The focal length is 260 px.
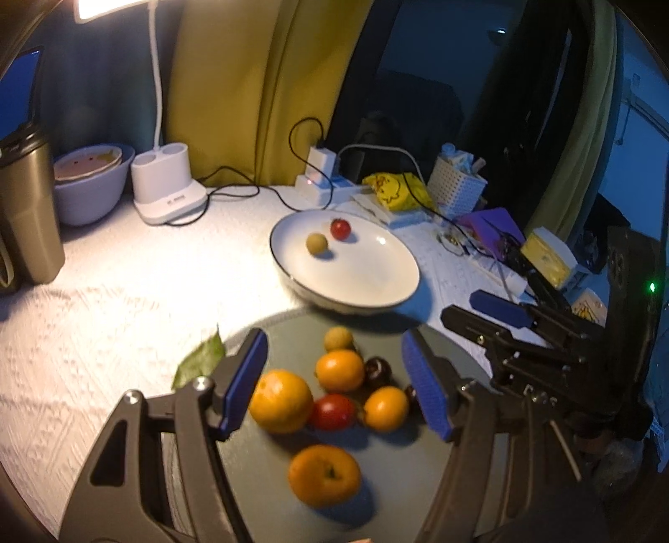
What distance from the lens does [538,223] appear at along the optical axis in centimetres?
75.0

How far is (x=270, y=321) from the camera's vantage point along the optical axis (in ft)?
0.732

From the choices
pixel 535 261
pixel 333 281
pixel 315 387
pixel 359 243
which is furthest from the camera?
pixel 535 261

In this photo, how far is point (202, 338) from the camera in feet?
0.622

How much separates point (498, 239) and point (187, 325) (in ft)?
1.775

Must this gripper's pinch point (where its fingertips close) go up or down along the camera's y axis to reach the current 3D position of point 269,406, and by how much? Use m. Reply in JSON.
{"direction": "down", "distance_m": 0.046}

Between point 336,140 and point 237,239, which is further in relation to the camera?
point 336,140

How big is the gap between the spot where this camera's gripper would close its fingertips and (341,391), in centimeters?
7.3

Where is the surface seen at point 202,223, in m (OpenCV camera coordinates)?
(-0.171, -0.060, 0.303)

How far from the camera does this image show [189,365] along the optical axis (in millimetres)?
167

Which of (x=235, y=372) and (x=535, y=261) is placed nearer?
(x=235, y=372)

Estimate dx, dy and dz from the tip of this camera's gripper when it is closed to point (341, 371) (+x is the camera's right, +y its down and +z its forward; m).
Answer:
(0.006, 0.038, 0.043)

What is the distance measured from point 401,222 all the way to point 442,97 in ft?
1.426

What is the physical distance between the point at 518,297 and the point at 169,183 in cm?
58.8

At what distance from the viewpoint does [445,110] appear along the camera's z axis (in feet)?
1.885

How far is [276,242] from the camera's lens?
0.278 meters

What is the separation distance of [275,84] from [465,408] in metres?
0.417

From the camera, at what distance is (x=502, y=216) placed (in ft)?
1.693

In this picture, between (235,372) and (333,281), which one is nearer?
(235,372)

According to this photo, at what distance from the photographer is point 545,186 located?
0.697m

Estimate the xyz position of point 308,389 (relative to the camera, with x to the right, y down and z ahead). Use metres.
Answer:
(-0.016, 0.078, 0.152)

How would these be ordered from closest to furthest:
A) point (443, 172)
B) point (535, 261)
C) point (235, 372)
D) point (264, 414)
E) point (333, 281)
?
1. point (235, 372)
2. point (264, 414)
3. point (333, 281)
4. point (535, 261)
5. point (443, 172)

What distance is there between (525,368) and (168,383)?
9.06 inches

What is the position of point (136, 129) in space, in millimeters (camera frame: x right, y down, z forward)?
(-270, -193, 233)

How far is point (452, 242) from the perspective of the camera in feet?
1.451

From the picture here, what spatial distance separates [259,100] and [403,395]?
1.283 ft

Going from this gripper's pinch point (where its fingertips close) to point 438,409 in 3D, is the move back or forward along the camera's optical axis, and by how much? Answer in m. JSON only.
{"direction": "back", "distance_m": 0.061}
